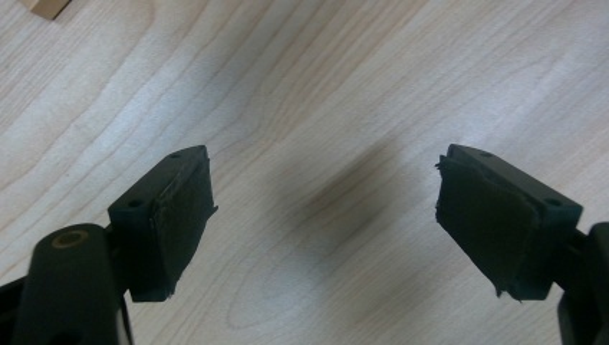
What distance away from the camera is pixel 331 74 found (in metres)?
0.13

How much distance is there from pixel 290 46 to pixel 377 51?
35 mm

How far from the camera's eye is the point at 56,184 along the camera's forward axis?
136 mm

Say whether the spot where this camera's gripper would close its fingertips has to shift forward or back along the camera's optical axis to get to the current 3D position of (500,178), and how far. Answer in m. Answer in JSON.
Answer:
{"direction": "back", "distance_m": 0.031}

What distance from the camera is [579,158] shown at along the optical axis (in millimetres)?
125

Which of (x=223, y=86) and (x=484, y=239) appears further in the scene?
(x=223, y=86)

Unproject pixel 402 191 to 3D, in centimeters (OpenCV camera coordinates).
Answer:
(4.1, 0.8, 13.0)

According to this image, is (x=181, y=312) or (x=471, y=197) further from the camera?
(x=181, y=312)

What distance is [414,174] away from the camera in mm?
129

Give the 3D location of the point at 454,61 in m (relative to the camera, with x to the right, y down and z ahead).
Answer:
(0.060, -0.045, 0.124)

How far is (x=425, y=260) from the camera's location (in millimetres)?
132

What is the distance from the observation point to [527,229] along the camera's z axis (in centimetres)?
6.8

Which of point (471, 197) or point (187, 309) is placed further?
point (187, 309)

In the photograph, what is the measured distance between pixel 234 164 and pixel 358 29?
75 mm

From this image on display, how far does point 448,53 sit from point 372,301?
0.352 ft

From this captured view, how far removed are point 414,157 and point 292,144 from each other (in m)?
0.05

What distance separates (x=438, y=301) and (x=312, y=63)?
11.3cm

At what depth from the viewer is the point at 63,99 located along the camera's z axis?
0.13m

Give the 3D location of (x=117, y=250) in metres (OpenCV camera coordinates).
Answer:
(-0.042, 0.018, 0.070)

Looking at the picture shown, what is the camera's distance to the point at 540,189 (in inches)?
2.80

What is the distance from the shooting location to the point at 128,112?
0.433 ft

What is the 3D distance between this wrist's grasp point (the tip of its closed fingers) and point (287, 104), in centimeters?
3.4

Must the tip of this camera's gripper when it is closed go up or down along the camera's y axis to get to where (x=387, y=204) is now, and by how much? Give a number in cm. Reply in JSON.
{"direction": "down", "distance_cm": 1.8}

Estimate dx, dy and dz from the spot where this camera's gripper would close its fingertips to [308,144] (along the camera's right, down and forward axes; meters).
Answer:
(-0.003, -0.007, 0.022)

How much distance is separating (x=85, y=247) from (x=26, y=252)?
11.1cm
